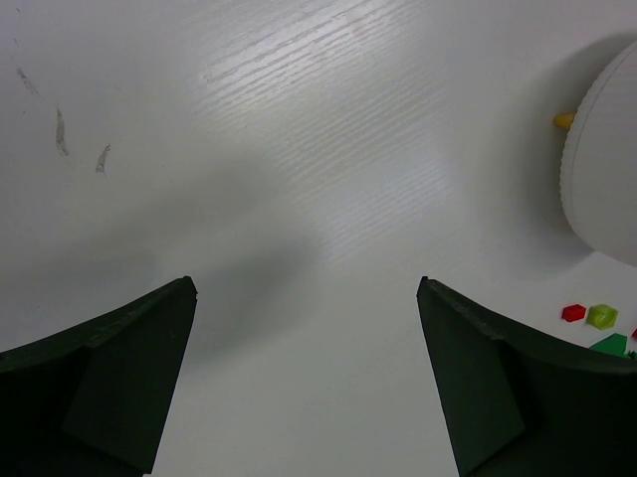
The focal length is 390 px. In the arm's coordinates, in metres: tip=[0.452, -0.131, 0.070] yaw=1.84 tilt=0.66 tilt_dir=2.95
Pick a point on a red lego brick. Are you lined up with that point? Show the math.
Red lego brick: at (575, 312)
Going straight down, the gripper lands at: (272, 245)
Offset right in the image ≈ 0.241 m
Offset up in the image ≈ -0.085 m
Image right, in the arm's axes = (cos(yaw), sin(yaw)) = (cos(1.84), sin(1.84)) = (-0.266, 0.964)
Image up, in the arm's axes = (-sin(yaw), cos(yaw)) = (-0.964, -0.266)
Move = offset right * image right + offset up * image up = 0.241 * (-0.266, 0.964) + (-0.085) * (-0.964, -0.266) = (0.018, 0.255) m
Target = tip + move = (0.452, -0.131) + (0.018, 0.255) = (0.470, 0.124) m
Length of the move = sqrt(0.018^2 + 0.255^2) = 0.256 m
Lined up (within 0.02 m)? 0.256 >= 0.02, so no
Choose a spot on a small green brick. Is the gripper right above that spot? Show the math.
Small green brick: at (602, 317)
Going straight down, the gripper lands at: (272, 245)
Offset right in the image ≈ 0.275 m
Offset up in the image ≈ -0.095 m
Image right, in the arm's axes = (cos(yaw), sin(yaw)) = (cos(1.84), sin(1.84)) = (-0.266, 0.964)
Image up, in the arm's axes = (-sin(yaw), cos(yaw)) = (-0.964, -0.266)
Move = offset right * image right + offset up * image up = 0.275 * (-0.266, 0.964) + (-0.095) * (-0.964, -0.266) = (0.018, 0.290) m
Target = tip + move = (0.452, -0.131) + (0.018, 0.290) = (0.470, 0.159) m
Length of the move = sqrt(0.018^2 + 0.290^2) = 0.291 m
Lined up (within 0.02 m)? 0.291 >= 0.02, so no
